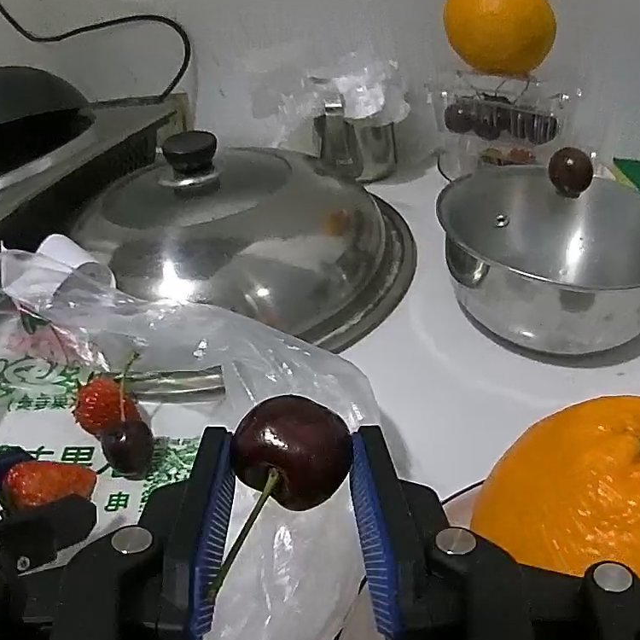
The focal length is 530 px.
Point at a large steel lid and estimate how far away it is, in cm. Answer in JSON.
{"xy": [237, 230], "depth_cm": 33.9}
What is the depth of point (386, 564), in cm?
7.4
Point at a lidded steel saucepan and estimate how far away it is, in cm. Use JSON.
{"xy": [562, 247], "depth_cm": 31.6}
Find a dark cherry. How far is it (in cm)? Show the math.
Location: (291, 449)
Edges: (241, 420), (343, 480)
Apparent size = sqrt((343 - 241)**2 + (480 - 420)**2) = 118 px
Real size ~ 2.6 cm
Distance from the camera = focal length * real size / apparent size = 530 * 2.6 / 118 = 11.7 cm
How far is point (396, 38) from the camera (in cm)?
51.6
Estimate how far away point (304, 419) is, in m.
0.114
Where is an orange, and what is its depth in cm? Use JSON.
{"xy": [498, 19], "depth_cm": 33.3}
